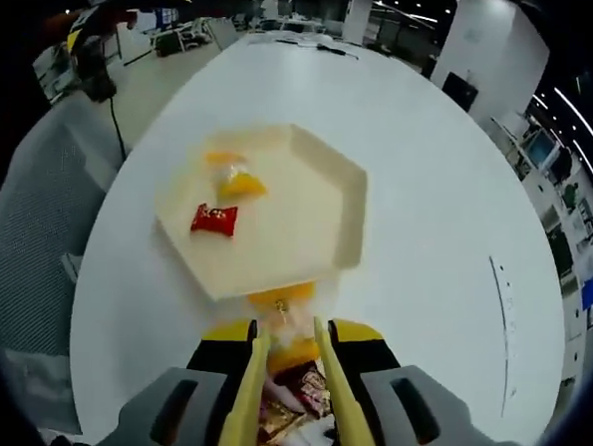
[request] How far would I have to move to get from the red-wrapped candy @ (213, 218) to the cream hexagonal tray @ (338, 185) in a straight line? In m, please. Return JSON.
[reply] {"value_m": 0.141}
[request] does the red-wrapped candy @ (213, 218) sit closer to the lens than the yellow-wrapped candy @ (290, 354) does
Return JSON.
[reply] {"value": false}
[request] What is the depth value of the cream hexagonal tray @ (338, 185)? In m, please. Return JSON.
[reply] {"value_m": 0.238}
